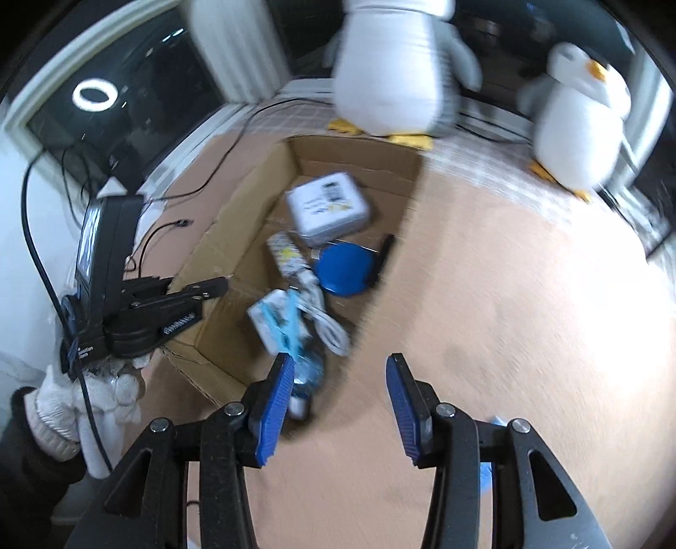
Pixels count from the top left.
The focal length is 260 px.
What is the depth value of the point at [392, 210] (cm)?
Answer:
25.7cm
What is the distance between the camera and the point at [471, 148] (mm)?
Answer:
293mm
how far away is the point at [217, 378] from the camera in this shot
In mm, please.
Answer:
201mm
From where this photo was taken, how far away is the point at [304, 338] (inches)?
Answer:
8.1in
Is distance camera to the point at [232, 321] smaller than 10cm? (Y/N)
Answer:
N
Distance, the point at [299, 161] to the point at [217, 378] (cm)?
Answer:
26.1cm
